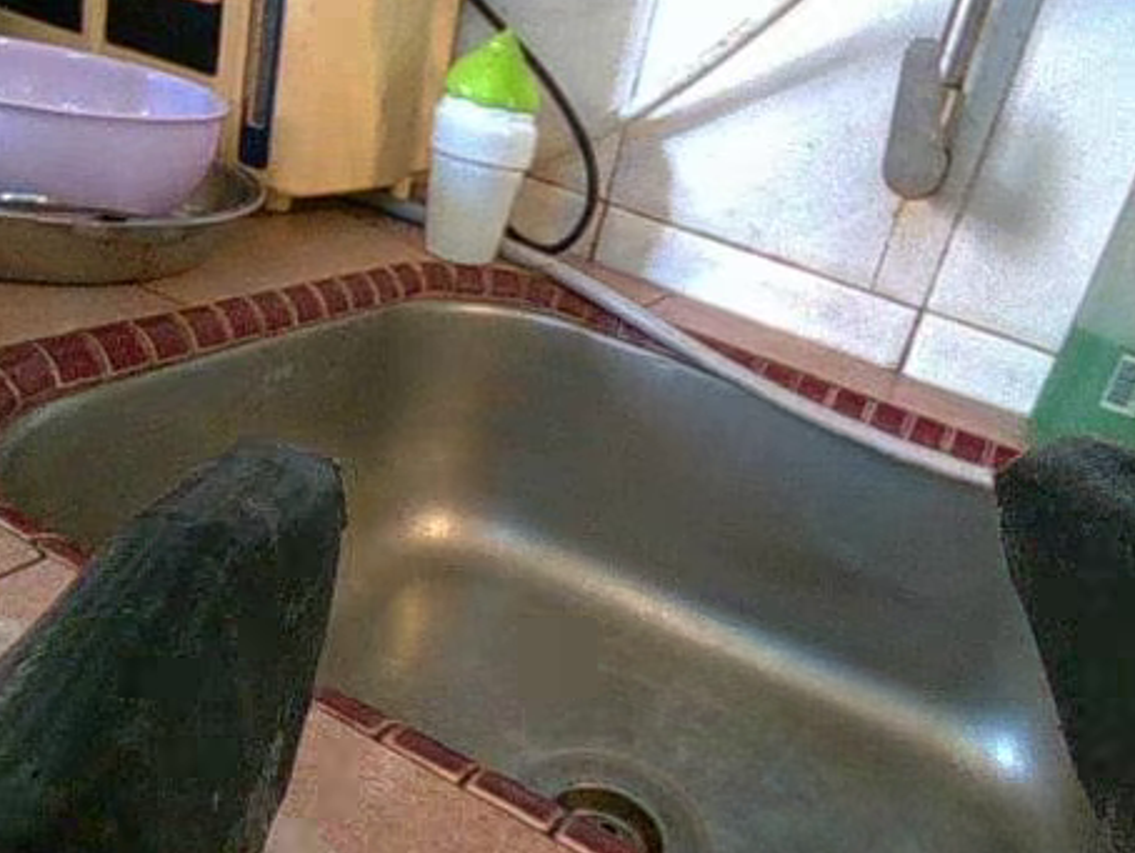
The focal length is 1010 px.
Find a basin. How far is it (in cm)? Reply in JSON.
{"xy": [688, 611], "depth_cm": 51.2}
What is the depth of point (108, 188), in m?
0.36
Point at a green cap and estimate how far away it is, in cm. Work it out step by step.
Position in the image: (493, 78)
Endpoints: (464, 99), (529, 67)
Size in the image = √((529 - 464)² + (99 - 67)²) = 72 px
Actual size ≈ 3.7 cm
Depth = focal length × actual size / size in the image = 1010 × 3.7 / 72 = 51.9 cm
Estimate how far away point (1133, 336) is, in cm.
44.3
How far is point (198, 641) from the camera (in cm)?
6.7
